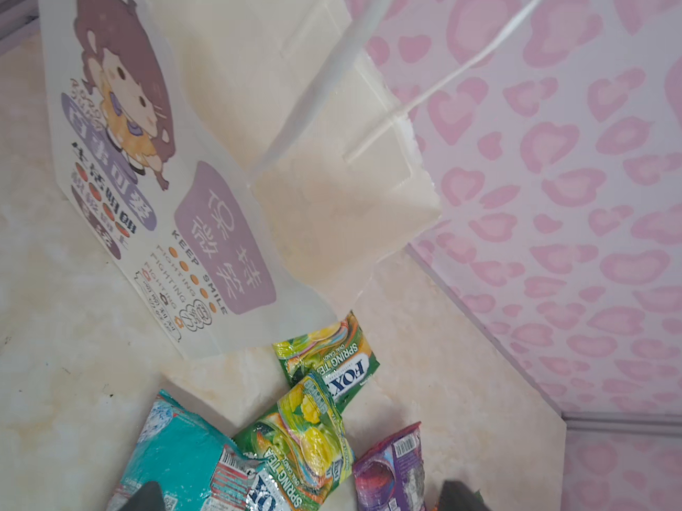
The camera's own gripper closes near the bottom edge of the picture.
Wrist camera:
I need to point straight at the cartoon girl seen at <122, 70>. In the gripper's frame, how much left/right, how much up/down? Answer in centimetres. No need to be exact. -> Aligning the claw with the cartoon girl seen at <122, 70> in the tool frame takes 8 cm to the left and 10 cm up.
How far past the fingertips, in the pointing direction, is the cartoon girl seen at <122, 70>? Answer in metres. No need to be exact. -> 0.14 m more.
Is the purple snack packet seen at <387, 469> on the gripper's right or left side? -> Should be right.
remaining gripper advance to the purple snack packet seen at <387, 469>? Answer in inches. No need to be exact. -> Close to 10 in.
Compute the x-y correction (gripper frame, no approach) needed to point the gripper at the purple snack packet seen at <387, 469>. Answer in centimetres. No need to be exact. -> Shift 12 cm to the right and 30 cm down.
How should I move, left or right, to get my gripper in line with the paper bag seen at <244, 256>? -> I'd say left.
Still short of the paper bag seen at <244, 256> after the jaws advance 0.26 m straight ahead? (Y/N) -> N
